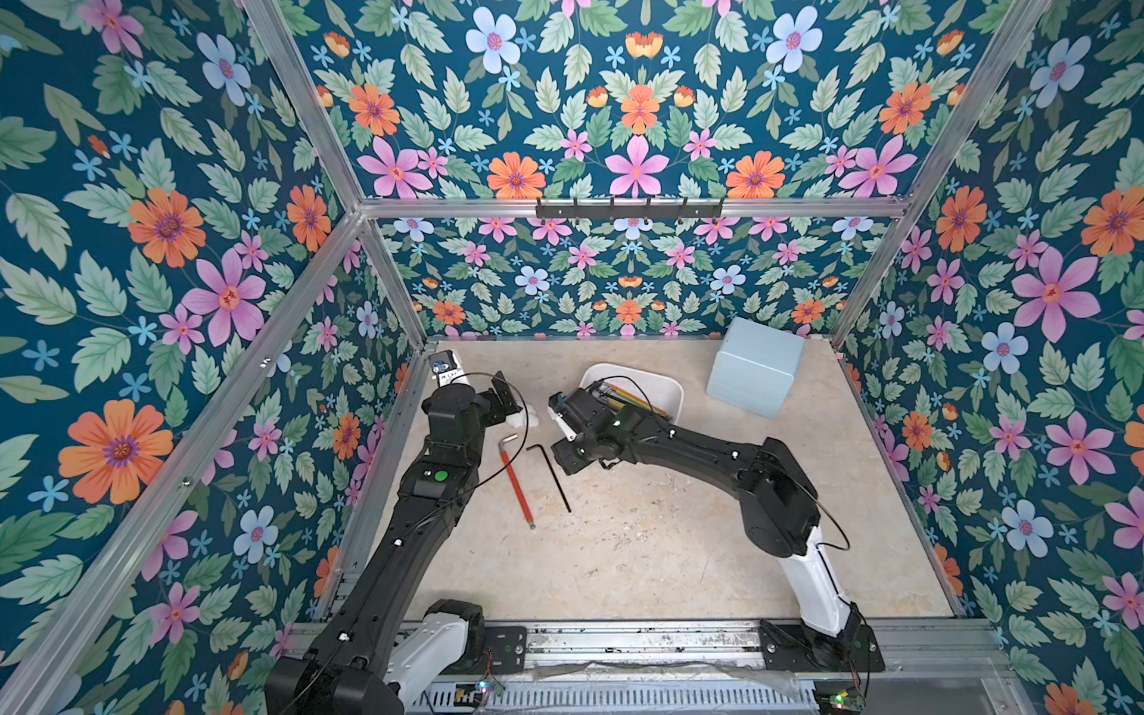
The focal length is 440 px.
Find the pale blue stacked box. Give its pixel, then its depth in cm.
(757, 367), 94.9 cm
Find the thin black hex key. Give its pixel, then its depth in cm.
(552, 472), 96.8 cm
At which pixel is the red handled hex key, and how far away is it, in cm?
(503, 454), 99.4 cm
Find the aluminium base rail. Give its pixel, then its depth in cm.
(773, 655), 74.2 cm
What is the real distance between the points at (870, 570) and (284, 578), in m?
1.078
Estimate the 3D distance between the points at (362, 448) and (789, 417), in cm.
101.8
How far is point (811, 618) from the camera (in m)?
0.641
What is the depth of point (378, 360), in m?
1.085
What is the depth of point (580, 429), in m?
0.728
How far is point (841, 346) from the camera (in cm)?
125.8
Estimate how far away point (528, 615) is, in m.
0.796
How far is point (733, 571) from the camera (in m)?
0.843
